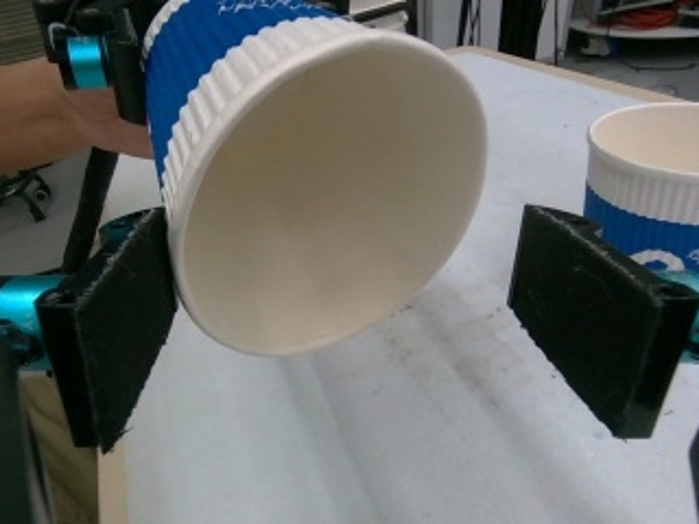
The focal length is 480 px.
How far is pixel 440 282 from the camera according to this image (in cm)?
29.2

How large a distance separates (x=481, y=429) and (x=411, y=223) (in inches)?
4.70

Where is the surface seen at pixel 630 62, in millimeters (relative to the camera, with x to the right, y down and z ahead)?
(1459, -1047, 2608)

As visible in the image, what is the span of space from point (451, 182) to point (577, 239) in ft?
0.135

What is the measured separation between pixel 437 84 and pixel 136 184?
41.8 centimetres

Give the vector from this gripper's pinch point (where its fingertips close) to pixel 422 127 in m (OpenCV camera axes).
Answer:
(0.019, -0.039, 0.003)

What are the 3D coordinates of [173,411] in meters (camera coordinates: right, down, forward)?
(-0.089, 0.076, 0.232)

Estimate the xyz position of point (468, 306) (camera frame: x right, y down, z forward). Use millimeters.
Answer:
(66, 25, 274)

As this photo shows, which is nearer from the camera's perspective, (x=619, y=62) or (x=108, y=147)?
(x=108, y=147)

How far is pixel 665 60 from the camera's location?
2.587 meters

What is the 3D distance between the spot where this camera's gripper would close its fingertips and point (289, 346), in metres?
0.027

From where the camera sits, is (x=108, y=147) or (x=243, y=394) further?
(x=108, y=147)

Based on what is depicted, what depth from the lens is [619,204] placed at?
217 mm

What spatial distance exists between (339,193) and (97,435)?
0.282 feet

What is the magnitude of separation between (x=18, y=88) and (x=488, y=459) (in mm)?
322

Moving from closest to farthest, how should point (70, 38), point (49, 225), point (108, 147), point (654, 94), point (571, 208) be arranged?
point (70, 38) < point (108, 147) < point (571, 208) < point (654, 94) < point (49, 225)

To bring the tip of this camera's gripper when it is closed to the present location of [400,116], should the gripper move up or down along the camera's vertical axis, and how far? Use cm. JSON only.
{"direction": "up", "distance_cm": 4.1}

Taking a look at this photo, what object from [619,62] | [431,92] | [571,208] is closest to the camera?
[431,92]

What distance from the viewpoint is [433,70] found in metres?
0.102

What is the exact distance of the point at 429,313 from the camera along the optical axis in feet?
0.893

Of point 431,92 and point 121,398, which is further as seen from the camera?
point 431,92

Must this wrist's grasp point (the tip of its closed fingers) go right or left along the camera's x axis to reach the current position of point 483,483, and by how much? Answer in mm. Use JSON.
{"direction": "right", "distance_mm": 55}

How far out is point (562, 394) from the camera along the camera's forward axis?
22.4 centimetres

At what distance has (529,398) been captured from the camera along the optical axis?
0.731 ft

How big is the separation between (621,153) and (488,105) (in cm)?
28.9

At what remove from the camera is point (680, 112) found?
9.49 inches

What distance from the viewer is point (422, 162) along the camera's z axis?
12.5cm
